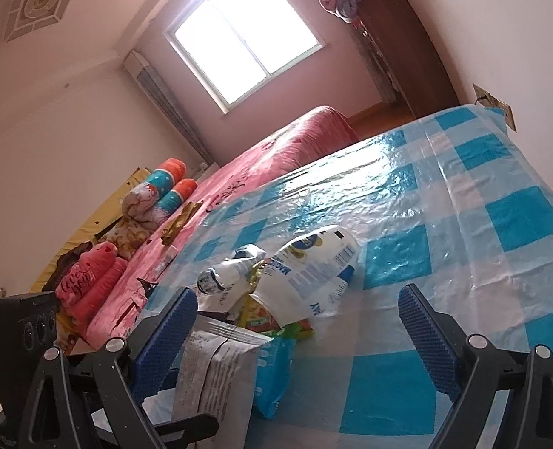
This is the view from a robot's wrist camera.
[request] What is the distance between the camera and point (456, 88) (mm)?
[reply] 1071 millimetres
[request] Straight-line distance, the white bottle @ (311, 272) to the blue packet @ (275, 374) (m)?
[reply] 0.081 metres
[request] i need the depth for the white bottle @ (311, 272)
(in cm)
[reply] 19.7 centimetres
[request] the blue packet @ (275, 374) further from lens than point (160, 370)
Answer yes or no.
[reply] Yes
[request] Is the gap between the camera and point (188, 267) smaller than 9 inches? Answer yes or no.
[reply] No
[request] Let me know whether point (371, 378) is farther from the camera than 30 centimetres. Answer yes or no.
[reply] No
